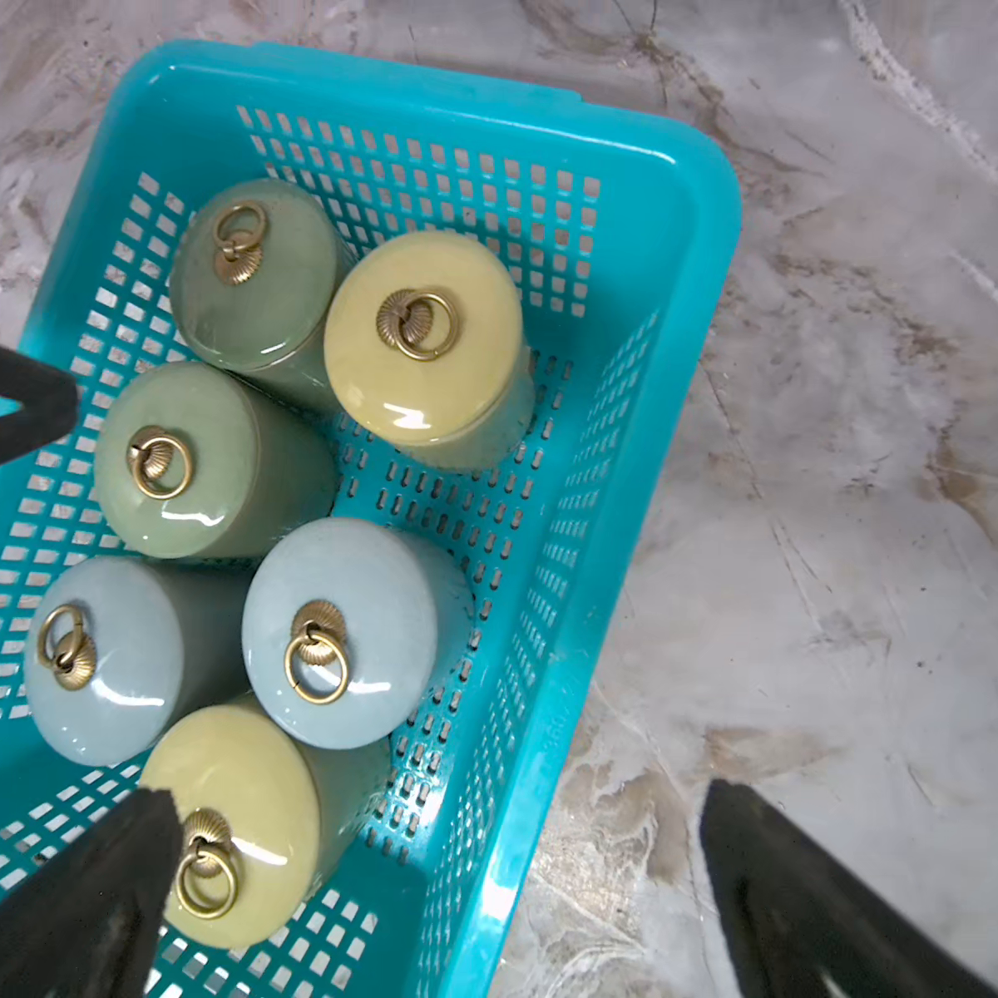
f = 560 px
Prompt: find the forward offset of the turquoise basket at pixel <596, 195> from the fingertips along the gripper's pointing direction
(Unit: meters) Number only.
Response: 0.172

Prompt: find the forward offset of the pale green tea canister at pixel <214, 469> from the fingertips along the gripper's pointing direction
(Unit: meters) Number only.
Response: 0.143

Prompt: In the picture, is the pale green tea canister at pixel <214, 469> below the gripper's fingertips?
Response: no

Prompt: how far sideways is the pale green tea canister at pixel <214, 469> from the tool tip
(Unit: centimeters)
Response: left: 9.4

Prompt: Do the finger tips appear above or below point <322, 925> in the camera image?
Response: above

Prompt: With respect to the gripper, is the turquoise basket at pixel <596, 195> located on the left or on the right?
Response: right

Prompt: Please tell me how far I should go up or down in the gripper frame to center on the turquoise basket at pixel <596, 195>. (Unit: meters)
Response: up: 0.088

